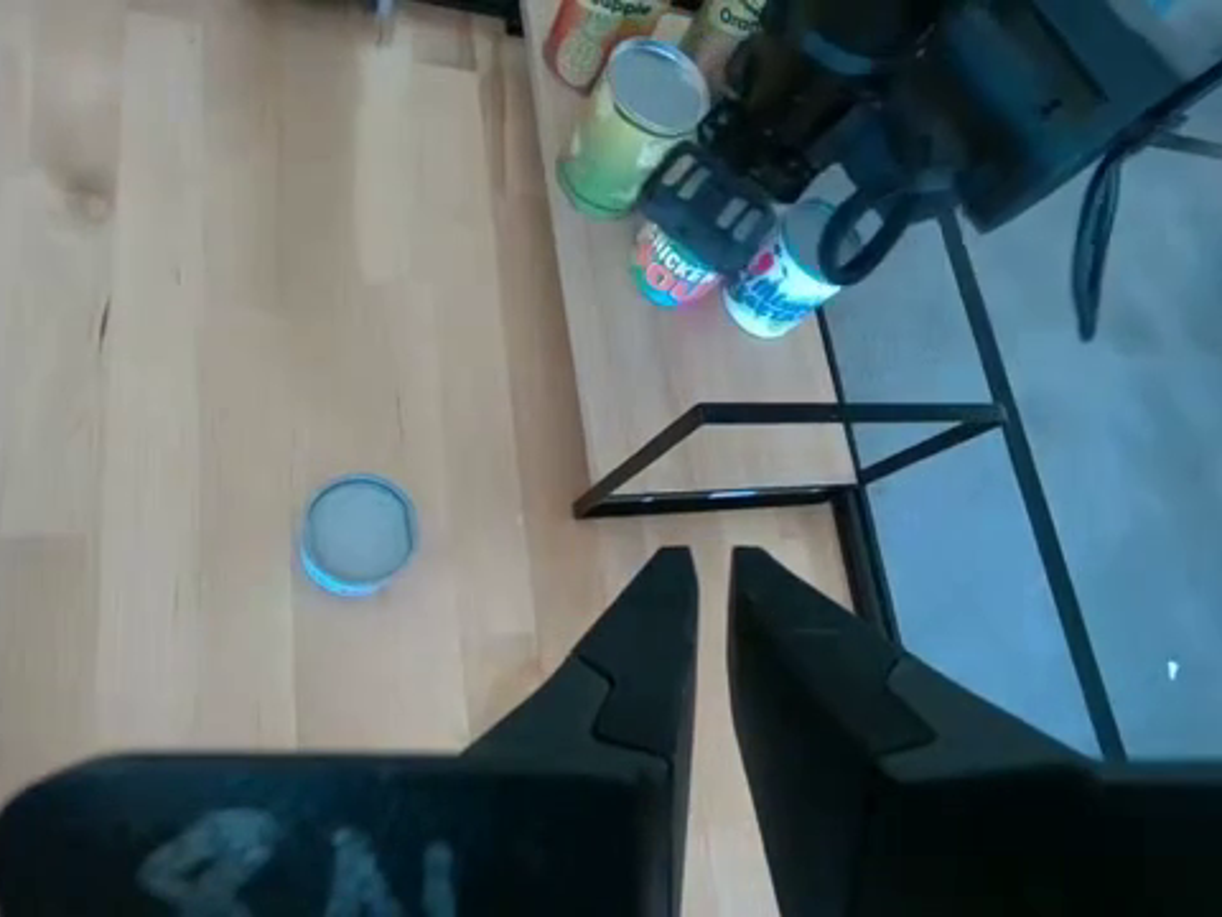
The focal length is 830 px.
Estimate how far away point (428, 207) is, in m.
0.580
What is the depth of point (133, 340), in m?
0.476
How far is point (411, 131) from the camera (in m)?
0.595
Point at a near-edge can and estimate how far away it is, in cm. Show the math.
Position in the image: (675, 278)
Opposite edges: (635, 249), (698, 296)
Span in the image = √((698 - 635)² + (296 - 249)²) = 79 px
True span ≈ 5.3 cm
Depth = focal length × true span / span in the image = 830 × 5.3 / 79 = 55.7 cm
